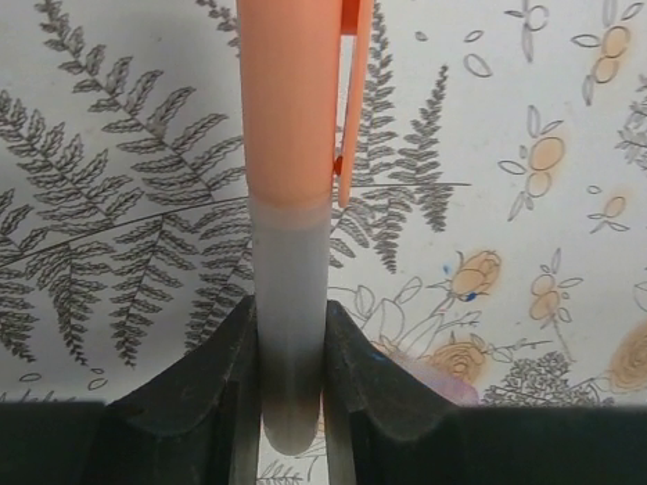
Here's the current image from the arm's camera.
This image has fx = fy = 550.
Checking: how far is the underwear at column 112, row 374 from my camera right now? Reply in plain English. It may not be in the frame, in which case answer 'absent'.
absent

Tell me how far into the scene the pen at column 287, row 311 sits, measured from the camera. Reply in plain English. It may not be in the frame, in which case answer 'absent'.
The camera is 101 mm from the pen at column 287, row 311.

